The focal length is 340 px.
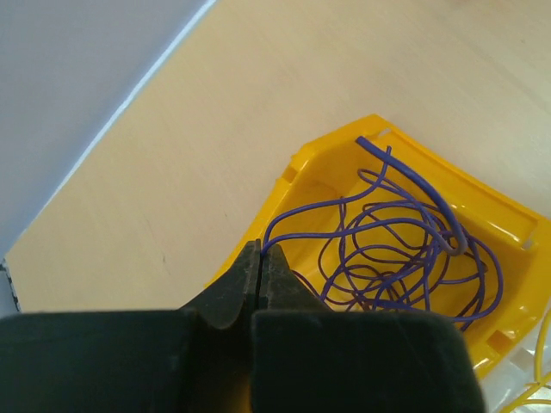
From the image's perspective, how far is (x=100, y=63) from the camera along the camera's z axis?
30.8 cm

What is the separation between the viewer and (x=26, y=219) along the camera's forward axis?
408 mm

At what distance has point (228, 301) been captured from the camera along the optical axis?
0.082 m

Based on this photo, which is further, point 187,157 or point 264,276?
point 187,157

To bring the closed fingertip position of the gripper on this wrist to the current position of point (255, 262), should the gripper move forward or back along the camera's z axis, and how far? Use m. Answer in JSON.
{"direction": "back", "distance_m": 0.035}

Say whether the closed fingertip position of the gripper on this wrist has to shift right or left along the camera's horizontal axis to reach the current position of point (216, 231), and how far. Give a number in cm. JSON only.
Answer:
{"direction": "left", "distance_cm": 4.5}

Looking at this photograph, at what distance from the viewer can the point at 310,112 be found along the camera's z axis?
0.832 feet

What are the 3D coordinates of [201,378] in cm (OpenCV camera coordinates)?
(-1.0, 2.3, 4.6)

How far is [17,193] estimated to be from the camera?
37.6 cm

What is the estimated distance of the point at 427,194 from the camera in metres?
0.168

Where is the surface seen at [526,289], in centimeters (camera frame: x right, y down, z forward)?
(9.8, 3.1, 13.1)

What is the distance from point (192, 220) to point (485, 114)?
0.230m

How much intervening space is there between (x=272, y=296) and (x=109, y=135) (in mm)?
335

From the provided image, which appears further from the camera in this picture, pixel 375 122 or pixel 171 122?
pixel 171 122

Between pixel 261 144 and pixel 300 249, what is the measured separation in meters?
0.092

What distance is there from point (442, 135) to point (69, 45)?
11.97 inches

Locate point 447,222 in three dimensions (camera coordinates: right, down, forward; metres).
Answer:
(0.090, 0.006, 0.179)

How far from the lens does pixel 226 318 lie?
0.224ft

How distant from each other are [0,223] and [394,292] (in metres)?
0.449

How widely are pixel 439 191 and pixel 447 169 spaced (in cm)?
1.7

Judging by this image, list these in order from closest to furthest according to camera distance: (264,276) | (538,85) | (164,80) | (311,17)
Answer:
1. (264,276)
2. (538,85)
3. (311,17)
4. (164,80)

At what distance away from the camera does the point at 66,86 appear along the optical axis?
1.011 ft

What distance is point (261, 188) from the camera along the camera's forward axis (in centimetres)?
26.6

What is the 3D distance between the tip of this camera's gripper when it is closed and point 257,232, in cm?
3.1

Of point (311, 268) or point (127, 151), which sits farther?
point (127, 151)

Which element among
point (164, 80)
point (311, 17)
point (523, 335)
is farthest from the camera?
point (164, 80)

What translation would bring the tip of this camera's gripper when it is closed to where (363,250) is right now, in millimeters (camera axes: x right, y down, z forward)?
(61, 9, 68)
